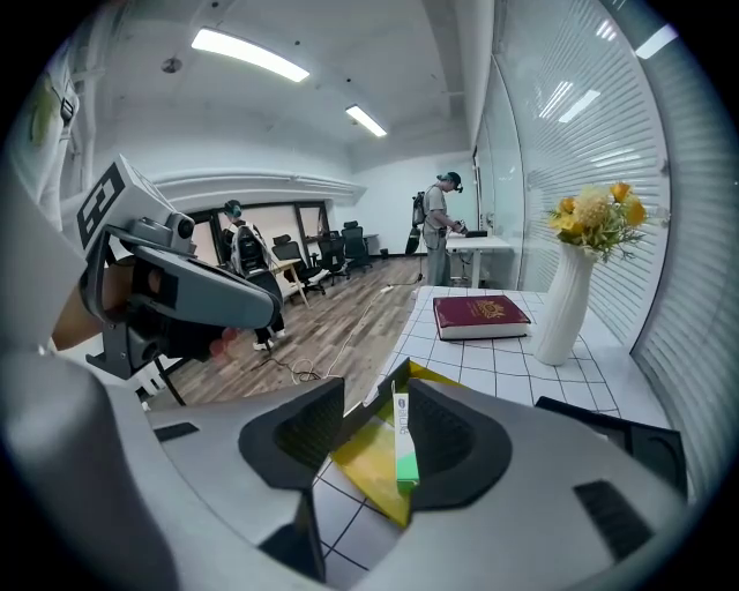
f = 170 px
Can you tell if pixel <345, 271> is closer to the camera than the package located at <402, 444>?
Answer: no
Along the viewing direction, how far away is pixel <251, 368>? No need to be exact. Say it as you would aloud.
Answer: one hundred forty-six centimetres
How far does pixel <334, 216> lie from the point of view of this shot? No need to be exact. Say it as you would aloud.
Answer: four hundred fourteen centimetres
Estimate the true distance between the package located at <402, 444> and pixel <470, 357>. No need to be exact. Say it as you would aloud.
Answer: twenty-six centimetres
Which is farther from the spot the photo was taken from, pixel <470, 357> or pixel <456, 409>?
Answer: pixel <470, 357>
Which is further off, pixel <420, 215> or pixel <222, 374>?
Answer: pixel <420, 215>
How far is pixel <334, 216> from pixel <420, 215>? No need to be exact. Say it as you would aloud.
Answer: two hundred eighty-eight centimetres
